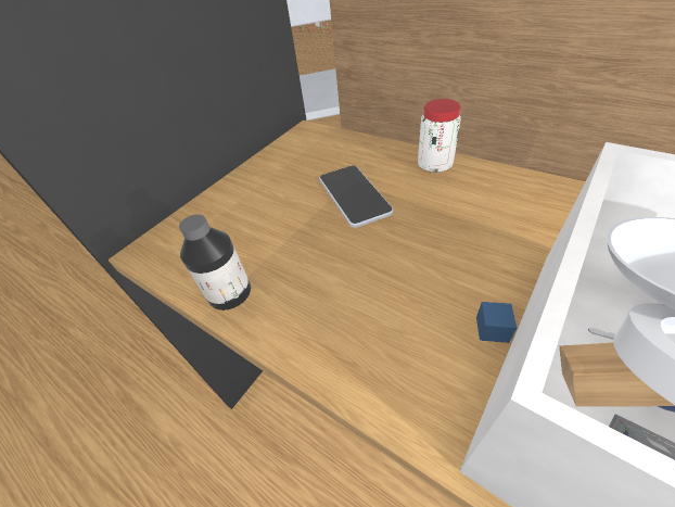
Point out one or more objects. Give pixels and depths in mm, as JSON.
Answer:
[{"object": "phone", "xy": [355, 197], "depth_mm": 583}, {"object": "bottle", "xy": [213, 264], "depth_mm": 394}, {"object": "jar", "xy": [438, 135], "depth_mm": 565}, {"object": "block", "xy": [496, 321], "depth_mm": 370}]

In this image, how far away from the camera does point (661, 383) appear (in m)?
0.206

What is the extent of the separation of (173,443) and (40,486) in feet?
1.160

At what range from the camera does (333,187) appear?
1.998ft

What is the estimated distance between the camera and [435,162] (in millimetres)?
602

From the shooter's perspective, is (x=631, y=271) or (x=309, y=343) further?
(x=309, y=343)

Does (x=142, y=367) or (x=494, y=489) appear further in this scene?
(x=142, y=367)

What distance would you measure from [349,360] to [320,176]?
0.367m

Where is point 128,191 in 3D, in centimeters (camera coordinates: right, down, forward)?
(-33.1, -9.8, 53.6)

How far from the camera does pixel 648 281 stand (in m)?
0.243

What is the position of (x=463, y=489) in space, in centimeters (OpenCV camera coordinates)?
(10.9, 20.5, 29.7)

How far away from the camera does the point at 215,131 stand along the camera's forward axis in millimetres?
631

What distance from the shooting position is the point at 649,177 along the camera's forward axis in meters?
0.328

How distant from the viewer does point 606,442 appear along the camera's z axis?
0.167m

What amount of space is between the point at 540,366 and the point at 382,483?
0.827m

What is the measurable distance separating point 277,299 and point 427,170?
36.4 cm

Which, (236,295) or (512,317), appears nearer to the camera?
(512,317)

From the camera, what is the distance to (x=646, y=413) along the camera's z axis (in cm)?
32.2
